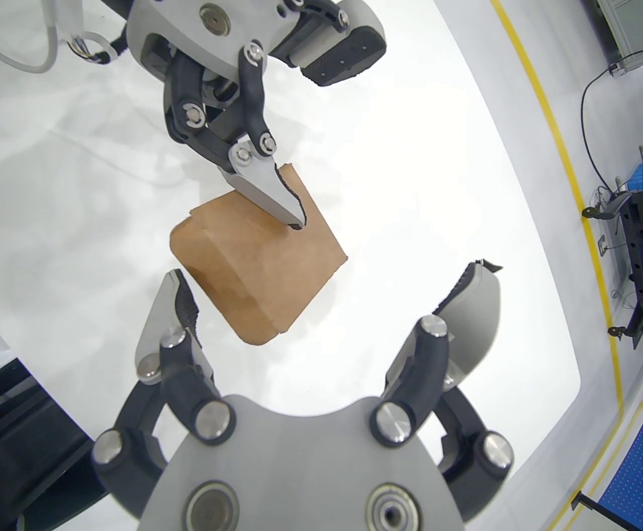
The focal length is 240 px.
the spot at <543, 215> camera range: 1266 millimetres
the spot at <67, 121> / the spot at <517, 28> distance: 2129 millimetres
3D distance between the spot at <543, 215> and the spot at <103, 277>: 1876 millimetres
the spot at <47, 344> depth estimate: 203 millimetres
